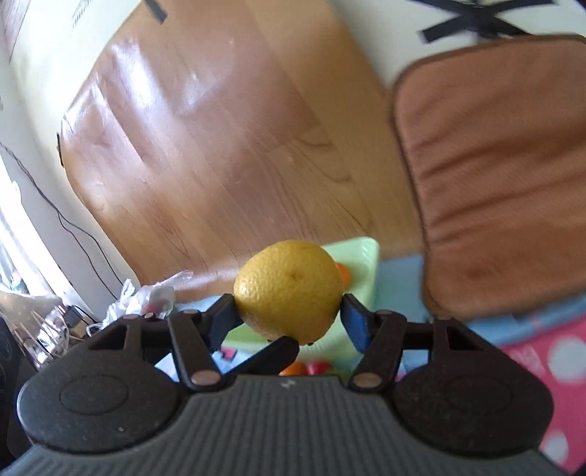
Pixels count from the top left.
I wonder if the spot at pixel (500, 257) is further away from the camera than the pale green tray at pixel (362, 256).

no

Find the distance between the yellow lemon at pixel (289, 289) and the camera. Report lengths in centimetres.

~11.3 centimetres

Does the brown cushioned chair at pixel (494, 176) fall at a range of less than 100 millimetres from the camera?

no

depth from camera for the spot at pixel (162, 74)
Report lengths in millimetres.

~337 millimetres

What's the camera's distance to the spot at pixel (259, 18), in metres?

~0.249 metres

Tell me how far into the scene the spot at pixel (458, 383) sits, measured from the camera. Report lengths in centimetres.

~4.7 centimetres

